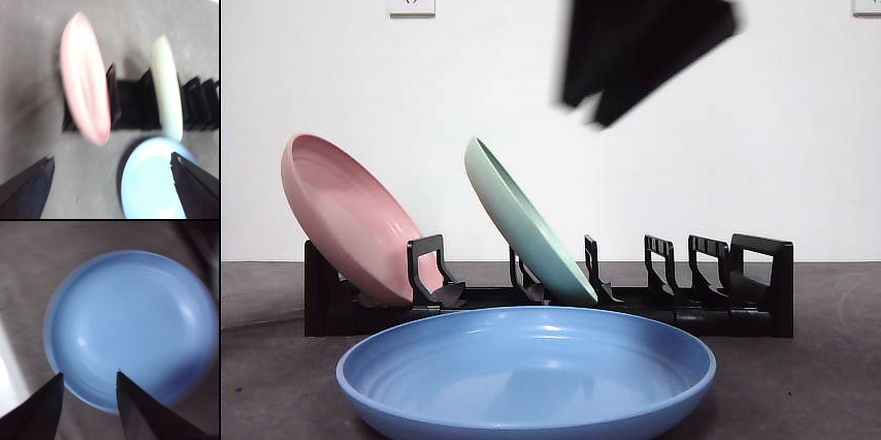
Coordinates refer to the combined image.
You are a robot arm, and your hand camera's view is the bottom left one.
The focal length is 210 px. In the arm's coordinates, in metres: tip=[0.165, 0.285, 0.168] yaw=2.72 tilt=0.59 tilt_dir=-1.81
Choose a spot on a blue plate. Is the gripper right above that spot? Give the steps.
Blue plate: at (135, 322)
Going straight down, the gripper lands at: (101, 376)
Error right in the image ≈ 0.044 m
Error up in the image ≈ 0.069 m
Image right, in the arm's axes = (cos(yaw), sin(yaw)) = (cos(2.72), sin(2.72)) = (-0.912, 0.409)
Image up, in the arm's axes = (-sin(yaw), cos(yaw)) = (-0.409, -0.912)
Move = error right × image right + error up × image up = 0.044 × (-0.912, 0.409) + 0.069 × (-0.409, -0.912) = (-0.068, -0.045) m
New position = tip + move = (0.165, 0.285) + (-0.068, -0.045) = (0.097, 0.240) m
Distance to move = √((-0.068)² + (-0.045)²) = 0.082 m
Lined up (within 0.02 m)? 0.082 ≥ 0.02, so no
